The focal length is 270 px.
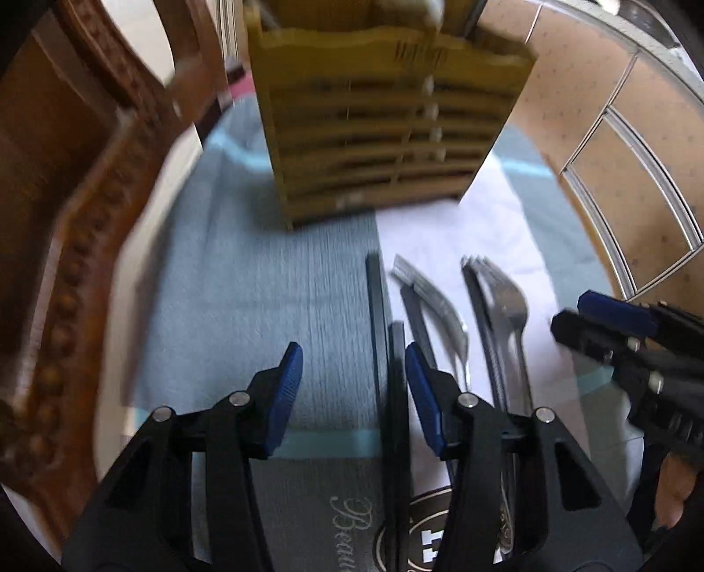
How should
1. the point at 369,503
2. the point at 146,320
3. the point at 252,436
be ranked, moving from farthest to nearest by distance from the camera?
the point at 146,320 → the point at 369,503 → the point at 252,436

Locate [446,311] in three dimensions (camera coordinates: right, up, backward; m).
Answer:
(0.051, -0.017, -0.140)

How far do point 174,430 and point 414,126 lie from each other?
0.16 meters

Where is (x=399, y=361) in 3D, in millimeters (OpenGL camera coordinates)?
(23, -41, -129)

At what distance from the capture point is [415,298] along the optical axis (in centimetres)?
14.5

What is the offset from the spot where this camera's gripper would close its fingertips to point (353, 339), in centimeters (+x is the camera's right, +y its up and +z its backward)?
(0.1, 0.5, -0.1)

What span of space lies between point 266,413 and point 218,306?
77 millimetres

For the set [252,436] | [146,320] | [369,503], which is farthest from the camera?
[146,320]

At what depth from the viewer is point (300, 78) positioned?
0.08m

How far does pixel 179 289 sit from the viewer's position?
129 millimetres

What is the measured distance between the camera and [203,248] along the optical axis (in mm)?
141

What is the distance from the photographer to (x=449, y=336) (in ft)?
0.45

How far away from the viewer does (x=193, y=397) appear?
10.6 cm

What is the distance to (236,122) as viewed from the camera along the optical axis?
0.643 feet

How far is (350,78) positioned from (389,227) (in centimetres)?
9.4

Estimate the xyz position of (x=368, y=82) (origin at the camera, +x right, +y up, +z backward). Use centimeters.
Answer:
(0.7, 8.2, -9.0)

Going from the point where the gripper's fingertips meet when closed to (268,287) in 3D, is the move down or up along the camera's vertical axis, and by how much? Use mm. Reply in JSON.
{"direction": "up", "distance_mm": 31}

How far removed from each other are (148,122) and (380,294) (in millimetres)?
168

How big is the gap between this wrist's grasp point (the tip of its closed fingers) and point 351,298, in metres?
0.03

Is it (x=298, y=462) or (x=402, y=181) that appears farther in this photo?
(x=402, y=181)

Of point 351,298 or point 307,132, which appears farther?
point 351,298

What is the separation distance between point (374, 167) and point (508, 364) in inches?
5.28

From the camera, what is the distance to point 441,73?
0.296 feet

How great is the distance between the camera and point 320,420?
0.11m

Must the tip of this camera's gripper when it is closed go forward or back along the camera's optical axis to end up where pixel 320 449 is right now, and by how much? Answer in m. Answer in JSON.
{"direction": "back", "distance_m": 0.022}

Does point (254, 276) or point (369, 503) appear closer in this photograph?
point (369, 503)

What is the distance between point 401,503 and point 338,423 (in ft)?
0.18
